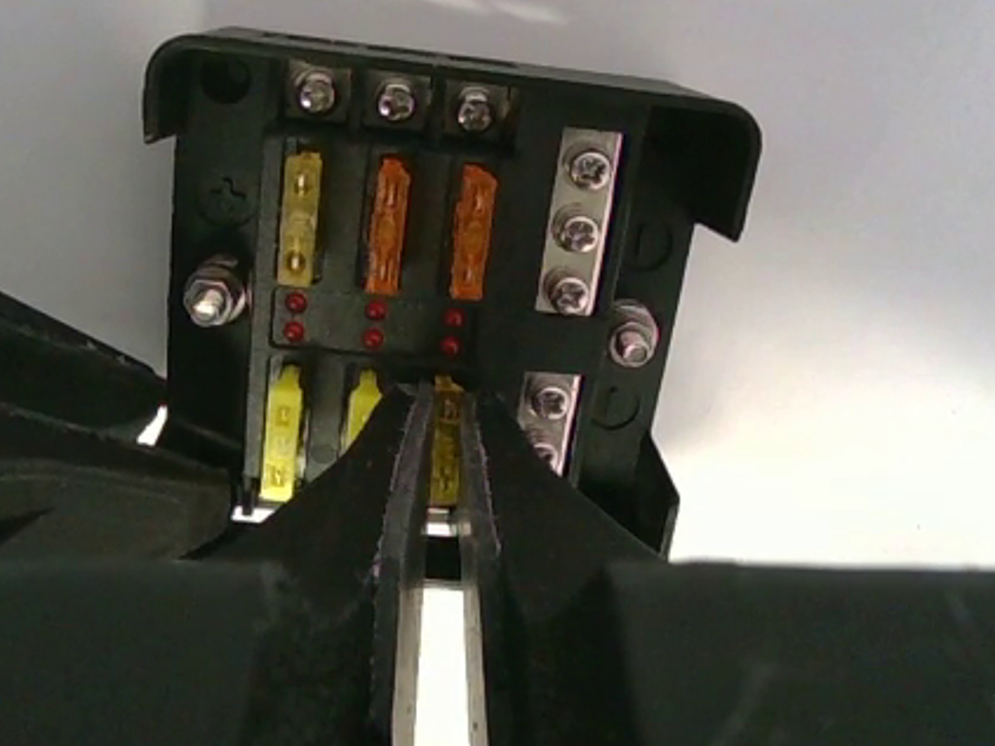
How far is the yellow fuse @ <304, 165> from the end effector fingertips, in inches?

1.7 in

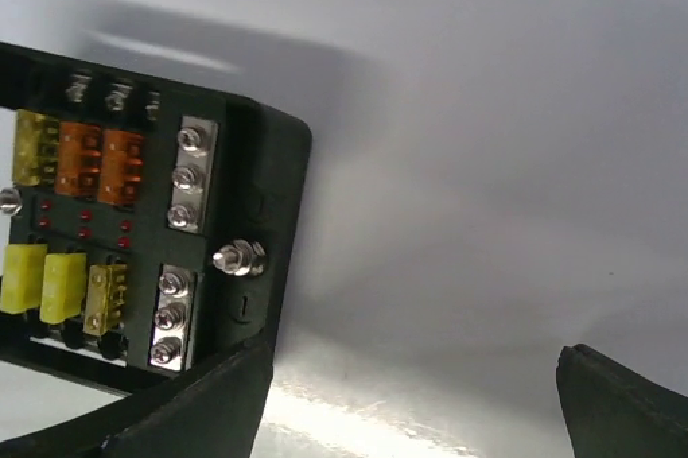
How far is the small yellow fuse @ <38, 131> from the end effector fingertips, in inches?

4.6 in

